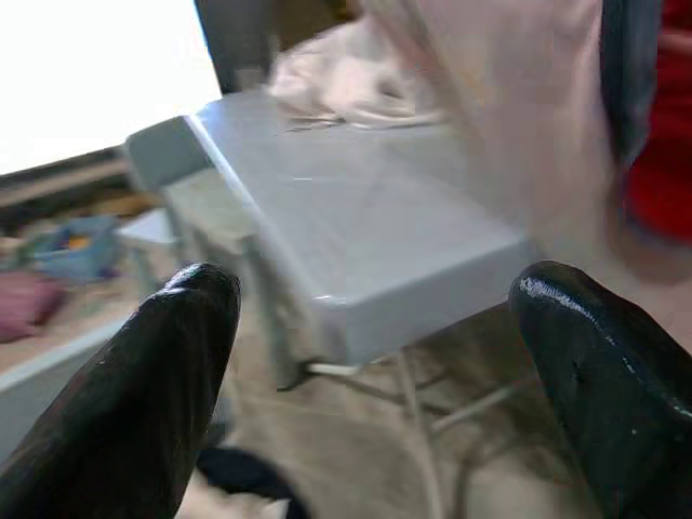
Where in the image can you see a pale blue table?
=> x=356, y=261
